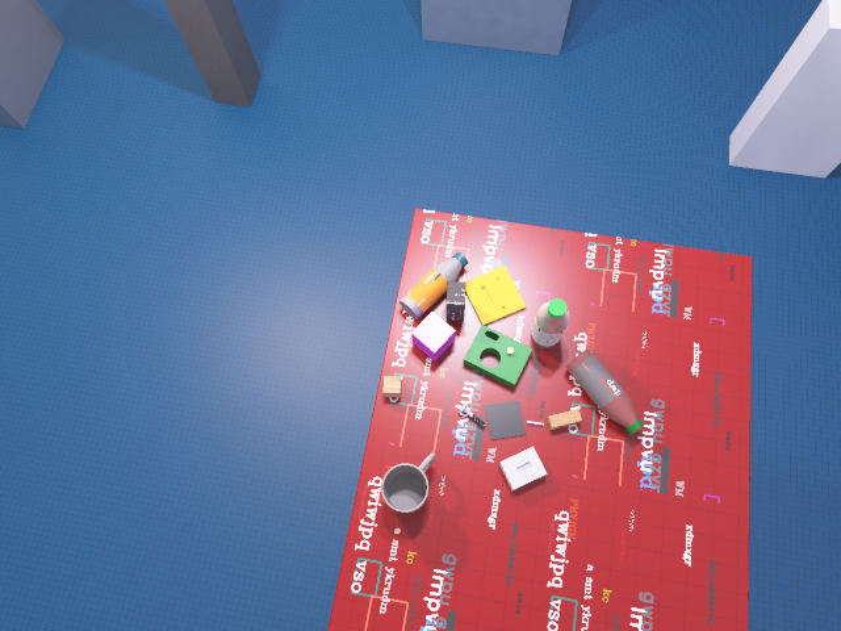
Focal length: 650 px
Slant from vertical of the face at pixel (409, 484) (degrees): 90 deg
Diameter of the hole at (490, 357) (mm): 37 mm
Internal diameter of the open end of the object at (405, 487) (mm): 70 mm
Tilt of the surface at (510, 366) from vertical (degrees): 90 deg
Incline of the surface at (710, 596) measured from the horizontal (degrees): 0 deg
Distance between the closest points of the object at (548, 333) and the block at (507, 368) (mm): 17 mm
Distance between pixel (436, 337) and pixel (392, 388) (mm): 119 mm
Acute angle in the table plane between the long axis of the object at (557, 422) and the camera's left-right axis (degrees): 14 deg
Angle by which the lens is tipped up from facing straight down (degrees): 20 deg
